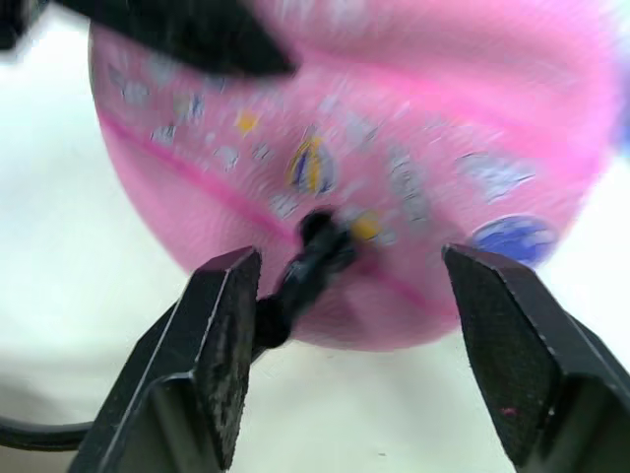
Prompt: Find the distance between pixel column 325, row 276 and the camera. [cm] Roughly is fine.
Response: approximately 11 centimeters

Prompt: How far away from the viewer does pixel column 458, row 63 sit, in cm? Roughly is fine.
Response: approximately 10 centimeters

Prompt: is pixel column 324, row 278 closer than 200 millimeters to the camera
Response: yes

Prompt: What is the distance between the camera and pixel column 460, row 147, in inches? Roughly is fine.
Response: approximately 4 inches

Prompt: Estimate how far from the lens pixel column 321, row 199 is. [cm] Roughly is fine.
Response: approximately 12 centimeters

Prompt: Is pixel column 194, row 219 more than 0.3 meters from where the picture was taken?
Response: no

